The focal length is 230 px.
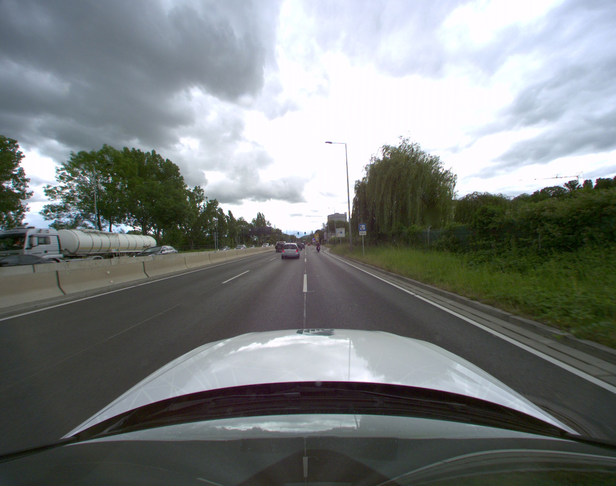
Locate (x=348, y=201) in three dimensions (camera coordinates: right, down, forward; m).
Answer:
(3.60, -3.98, 22.90)

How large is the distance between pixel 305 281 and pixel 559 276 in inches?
288

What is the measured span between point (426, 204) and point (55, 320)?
27840 millimetres

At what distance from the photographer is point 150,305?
592 cm

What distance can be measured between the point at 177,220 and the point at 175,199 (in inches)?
166

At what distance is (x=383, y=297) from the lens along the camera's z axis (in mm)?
6281

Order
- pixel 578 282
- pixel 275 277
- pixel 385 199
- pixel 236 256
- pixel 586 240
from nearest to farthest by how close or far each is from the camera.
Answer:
1. pixel 578 282
2. pixel 586 240
3. pixel 275 277
4. pixel 385 199
5. pixel 236 256

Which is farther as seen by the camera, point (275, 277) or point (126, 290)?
point (275, 277)

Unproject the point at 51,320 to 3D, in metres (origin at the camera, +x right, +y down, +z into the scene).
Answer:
(-5.43, 1.63, 4.80)

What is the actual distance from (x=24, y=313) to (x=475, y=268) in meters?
13.1

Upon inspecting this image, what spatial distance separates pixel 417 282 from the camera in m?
7.89

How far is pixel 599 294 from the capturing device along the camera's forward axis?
3.97 metres

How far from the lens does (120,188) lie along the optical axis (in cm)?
3394

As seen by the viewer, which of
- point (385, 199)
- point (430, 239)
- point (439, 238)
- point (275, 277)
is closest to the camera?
point (275, 277)

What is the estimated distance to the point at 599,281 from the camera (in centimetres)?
475

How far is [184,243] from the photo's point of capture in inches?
2764

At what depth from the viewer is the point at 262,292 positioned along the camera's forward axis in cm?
733

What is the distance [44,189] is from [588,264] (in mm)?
51410

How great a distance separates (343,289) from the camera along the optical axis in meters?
7.56

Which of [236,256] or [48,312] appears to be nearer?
[48,312]

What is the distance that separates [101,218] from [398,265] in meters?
47.0

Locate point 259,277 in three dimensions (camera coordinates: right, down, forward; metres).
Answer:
(-2.42, 1.62, 10.57)
